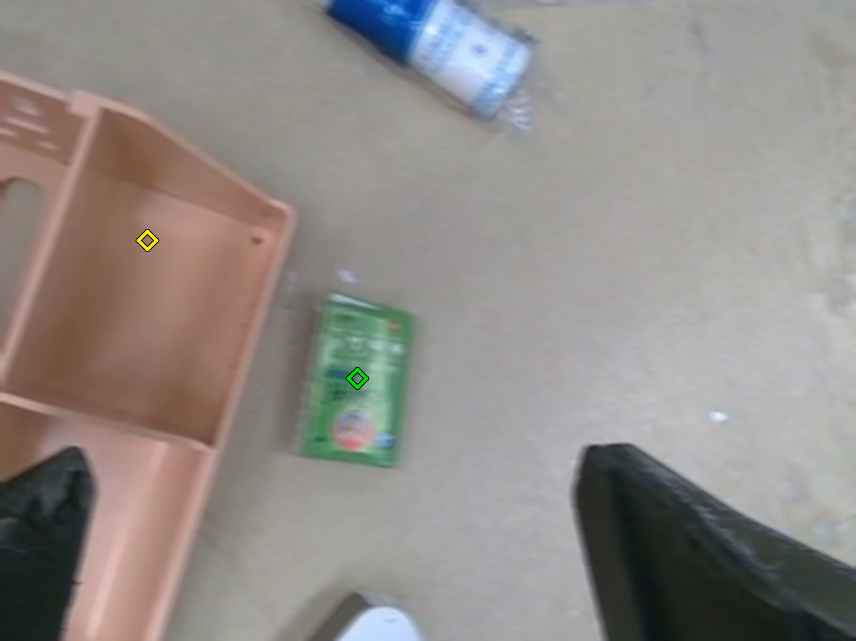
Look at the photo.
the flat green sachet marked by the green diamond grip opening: 3.4cm
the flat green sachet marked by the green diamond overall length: 5.6cm
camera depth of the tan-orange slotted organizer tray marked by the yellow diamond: 32.7cm
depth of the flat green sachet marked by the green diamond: 32.5cm
